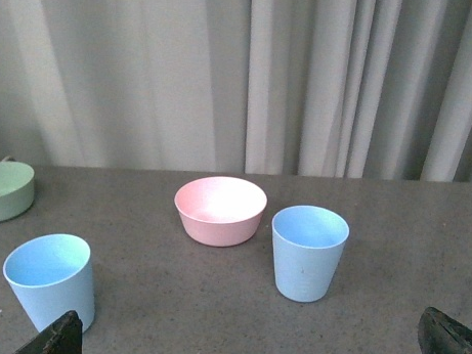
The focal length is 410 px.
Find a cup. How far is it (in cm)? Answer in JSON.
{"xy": [309, 234], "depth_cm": 46.0}
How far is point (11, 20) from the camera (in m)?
0.620
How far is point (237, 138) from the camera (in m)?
0.679
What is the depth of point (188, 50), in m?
0.591
